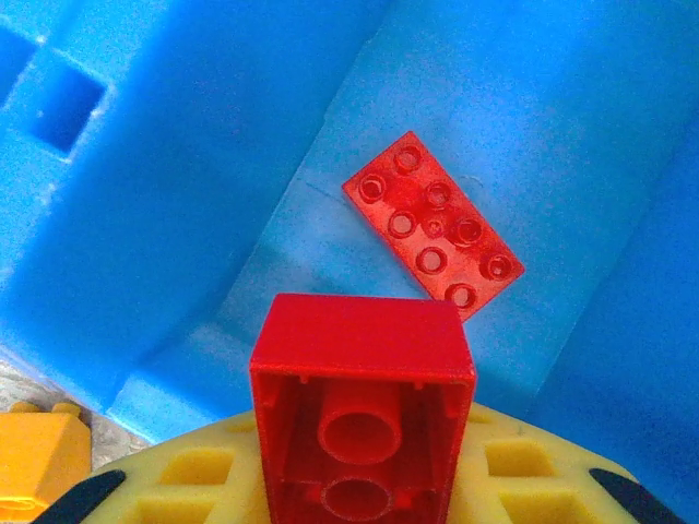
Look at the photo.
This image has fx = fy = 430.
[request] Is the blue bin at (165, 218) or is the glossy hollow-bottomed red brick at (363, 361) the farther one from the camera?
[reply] the blue bin
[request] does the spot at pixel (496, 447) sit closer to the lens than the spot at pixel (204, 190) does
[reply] yes
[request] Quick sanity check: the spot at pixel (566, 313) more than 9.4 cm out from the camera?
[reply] yes
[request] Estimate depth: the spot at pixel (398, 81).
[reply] ~16.8 cm
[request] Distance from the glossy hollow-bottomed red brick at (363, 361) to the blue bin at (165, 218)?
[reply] ~5.5 cm
